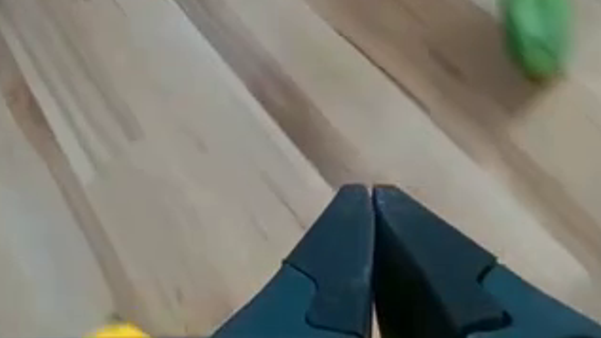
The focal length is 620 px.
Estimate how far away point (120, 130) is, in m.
0.285
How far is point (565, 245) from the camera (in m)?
0.193
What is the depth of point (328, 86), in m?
0.248
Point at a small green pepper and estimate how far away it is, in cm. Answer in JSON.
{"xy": [533, 18], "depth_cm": 20.2}
